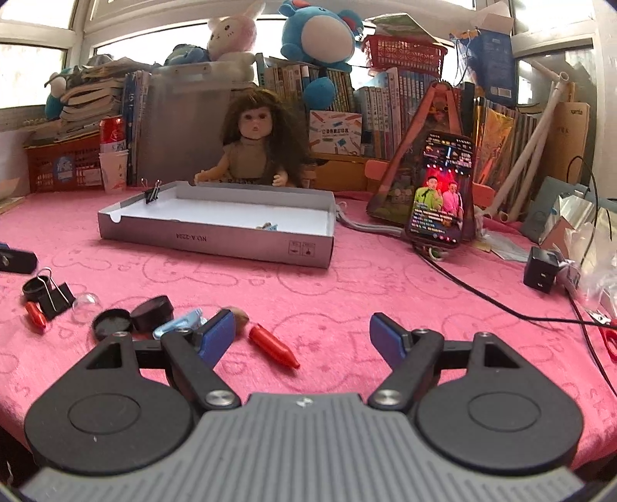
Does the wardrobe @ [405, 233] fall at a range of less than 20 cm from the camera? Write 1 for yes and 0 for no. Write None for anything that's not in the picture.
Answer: None
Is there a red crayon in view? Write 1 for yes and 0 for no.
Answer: 1
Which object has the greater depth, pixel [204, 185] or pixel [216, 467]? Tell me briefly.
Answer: Probably pixel [204, 185].
